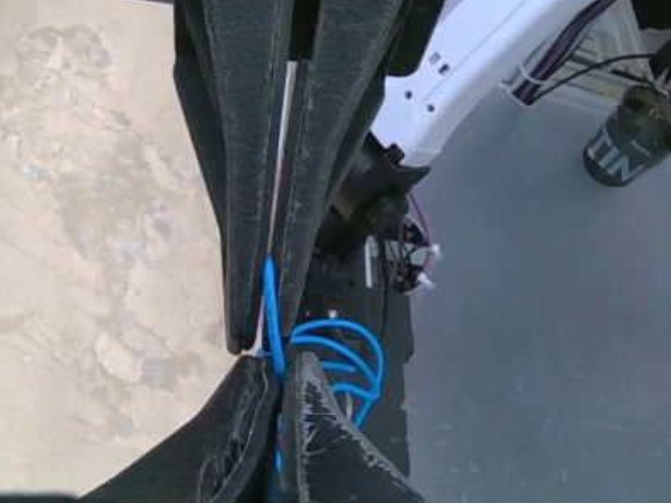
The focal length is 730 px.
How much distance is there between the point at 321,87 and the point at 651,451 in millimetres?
649

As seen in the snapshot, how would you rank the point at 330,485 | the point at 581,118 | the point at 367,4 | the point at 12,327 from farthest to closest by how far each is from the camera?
the point at 581,118 → the point at 12,327 → the point at 367,4 → the point at 330,485

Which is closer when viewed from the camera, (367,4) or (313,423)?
(313,423)

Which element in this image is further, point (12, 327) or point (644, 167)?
point (644, 167)

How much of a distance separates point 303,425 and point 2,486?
1.411 feet

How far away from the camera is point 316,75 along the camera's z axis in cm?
12.8

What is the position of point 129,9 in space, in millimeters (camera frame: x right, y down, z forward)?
(-203, -239, 713)

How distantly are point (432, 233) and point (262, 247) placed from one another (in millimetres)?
578

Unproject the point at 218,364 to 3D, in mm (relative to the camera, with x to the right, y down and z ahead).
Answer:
(-90, 86, 556)

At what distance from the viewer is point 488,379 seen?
64.0 cm

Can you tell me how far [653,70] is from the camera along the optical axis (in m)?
1.010

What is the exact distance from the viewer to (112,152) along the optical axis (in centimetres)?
62.0

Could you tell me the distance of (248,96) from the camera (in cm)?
12.7

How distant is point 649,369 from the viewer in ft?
2.368

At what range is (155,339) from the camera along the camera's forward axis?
54.7 cm

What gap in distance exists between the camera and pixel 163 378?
0.534 m

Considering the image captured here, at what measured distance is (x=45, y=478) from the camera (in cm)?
46.9

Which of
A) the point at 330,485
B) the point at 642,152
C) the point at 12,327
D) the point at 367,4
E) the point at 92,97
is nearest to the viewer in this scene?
the point at 330,485

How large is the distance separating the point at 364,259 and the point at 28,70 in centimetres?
33.7

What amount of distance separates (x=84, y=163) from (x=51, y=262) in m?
0.098

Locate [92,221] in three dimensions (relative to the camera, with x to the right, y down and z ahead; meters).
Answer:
(-0.194, -0.024, 0.578)

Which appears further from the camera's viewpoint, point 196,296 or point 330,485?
point 196,296

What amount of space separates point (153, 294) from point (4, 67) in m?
0.248
